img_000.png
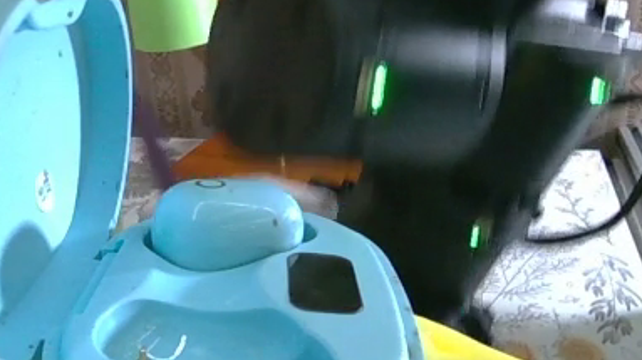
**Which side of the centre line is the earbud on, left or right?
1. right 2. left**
2

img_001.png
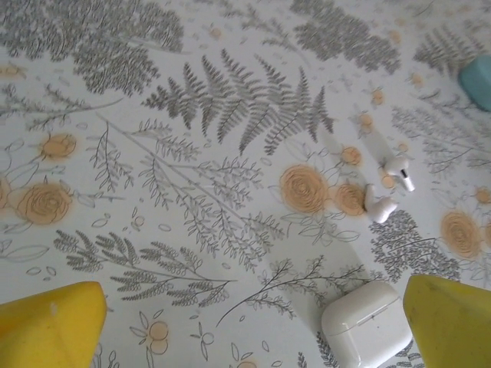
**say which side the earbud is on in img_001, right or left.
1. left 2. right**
2

